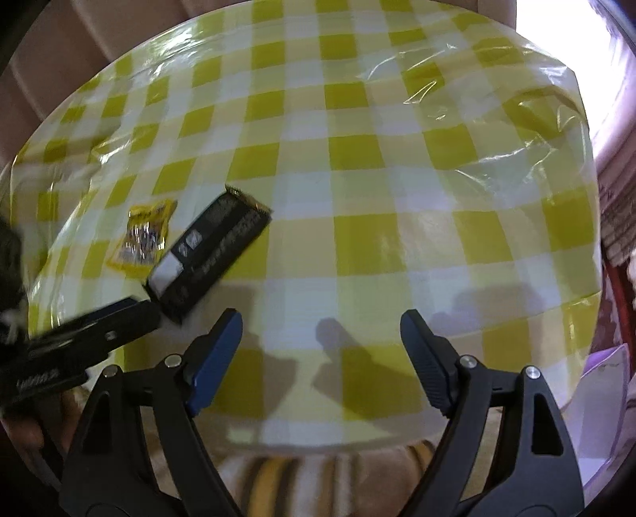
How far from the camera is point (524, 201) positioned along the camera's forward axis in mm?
187

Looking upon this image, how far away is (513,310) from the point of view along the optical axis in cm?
16.3

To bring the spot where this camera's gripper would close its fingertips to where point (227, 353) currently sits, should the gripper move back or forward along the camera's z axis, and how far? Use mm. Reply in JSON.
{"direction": "back", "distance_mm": 42}

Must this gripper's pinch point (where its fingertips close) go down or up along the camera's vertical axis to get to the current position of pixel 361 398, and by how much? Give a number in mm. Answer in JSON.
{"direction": "down", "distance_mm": 69}

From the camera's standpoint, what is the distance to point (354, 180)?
23.6 cm

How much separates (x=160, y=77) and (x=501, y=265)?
1.985ft

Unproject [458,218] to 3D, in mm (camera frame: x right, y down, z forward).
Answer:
(131, -30, 207)

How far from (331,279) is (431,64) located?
0.309 m

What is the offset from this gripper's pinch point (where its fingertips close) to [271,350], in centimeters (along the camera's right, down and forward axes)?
(-3.8, 3.8, 4.1)

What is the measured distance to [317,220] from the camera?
0.715 ft

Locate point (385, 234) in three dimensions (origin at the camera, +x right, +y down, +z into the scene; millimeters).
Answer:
(55, -14, 207)

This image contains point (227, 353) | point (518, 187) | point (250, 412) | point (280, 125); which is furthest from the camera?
point (280, 125)

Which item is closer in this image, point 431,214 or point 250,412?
point 250,412

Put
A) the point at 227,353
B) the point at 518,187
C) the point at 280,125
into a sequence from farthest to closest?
the point at 280,125 → the point at 518,187 → the point at 227,353

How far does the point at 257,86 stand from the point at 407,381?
413 millimetres

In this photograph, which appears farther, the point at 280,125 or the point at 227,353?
the point at 280,125

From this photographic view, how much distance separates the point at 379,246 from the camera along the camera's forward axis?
20.2cm

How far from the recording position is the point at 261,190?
24.0 centimetres

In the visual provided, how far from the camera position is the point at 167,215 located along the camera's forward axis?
0.766 ft

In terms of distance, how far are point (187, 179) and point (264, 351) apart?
8.81 inches

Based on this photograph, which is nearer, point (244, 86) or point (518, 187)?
point (518, 187)

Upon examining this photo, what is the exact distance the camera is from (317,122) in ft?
0.918

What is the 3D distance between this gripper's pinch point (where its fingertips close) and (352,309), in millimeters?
56

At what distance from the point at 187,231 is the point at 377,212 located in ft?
0.563

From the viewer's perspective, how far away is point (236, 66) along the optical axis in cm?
30.6

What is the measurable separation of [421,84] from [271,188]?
244 millimetres

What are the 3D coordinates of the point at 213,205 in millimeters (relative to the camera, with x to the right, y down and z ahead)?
(-98, -41, 206)
